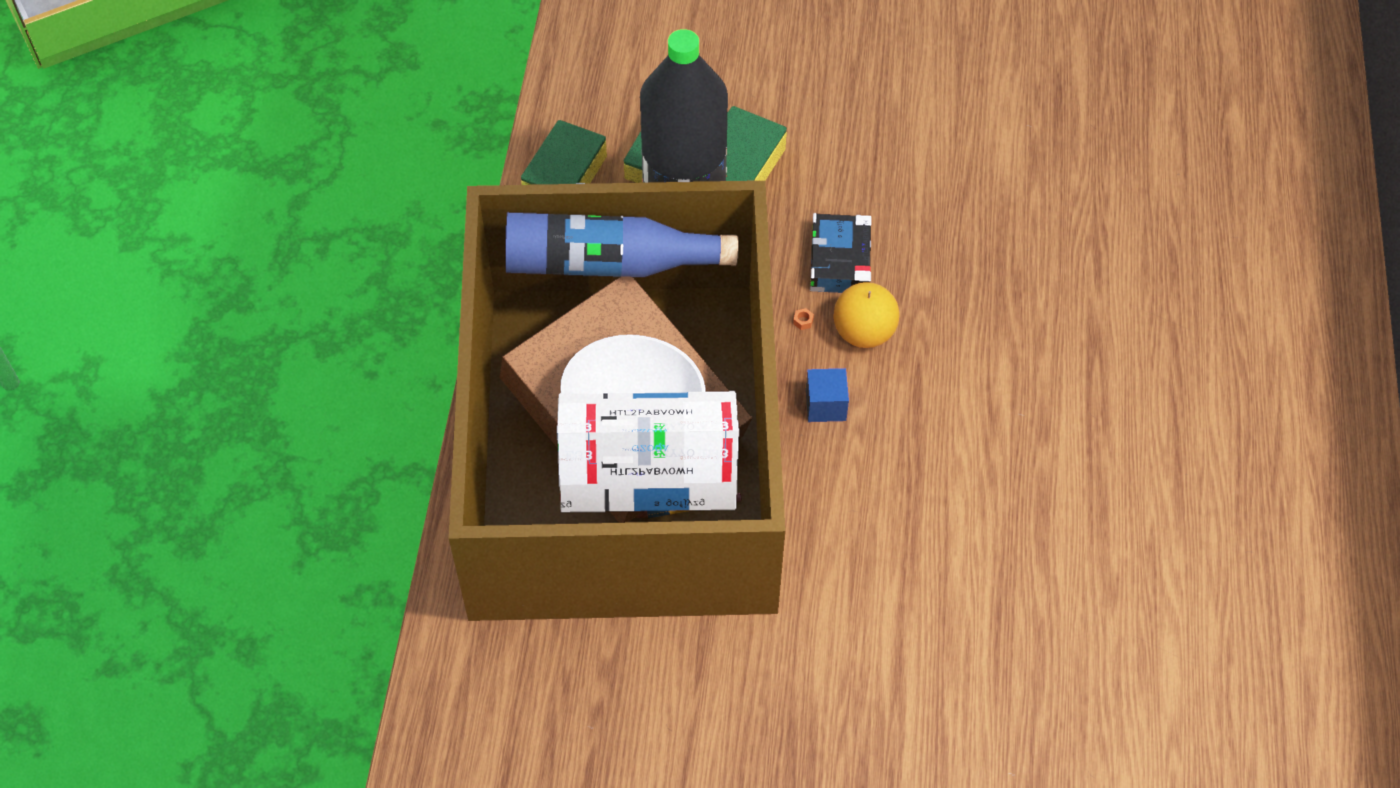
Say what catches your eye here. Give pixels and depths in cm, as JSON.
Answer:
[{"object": "bottle", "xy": [607, 246], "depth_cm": 182.7}, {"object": "box", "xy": [840, 252], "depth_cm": 199.0}]

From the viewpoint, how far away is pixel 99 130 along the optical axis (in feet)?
10.657

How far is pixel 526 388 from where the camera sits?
1.817 m

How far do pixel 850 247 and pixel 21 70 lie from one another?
1.966 meters

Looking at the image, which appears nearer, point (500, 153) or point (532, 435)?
point (532, 435)

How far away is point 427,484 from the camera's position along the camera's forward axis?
2867mm

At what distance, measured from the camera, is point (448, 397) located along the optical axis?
9.687ft

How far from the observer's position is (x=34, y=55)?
10.820 ft

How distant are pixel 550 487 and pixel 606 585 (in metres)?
0.170

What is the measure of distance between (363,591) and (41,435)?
600 mm

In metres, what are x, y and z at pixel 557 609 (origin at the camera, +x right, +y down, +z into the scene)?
(-0.137, 0.207, 1.768)

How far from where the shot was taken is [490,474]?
1.868 meters

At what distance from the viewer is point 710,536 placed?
1650 mm

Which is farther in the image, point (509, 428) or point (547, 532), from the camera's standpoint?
point (509, 428)

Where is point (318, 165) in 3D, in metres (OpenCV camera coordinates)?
(-0.663, -0.397, 3.207)

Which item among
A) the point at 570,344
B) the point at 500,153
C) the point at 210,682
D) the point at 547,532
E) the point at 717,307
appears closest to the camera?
the point at 547,532

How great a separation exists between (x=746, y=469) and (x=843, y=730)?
29.3 centimetres

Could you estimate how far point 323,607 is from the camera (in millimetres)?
2753
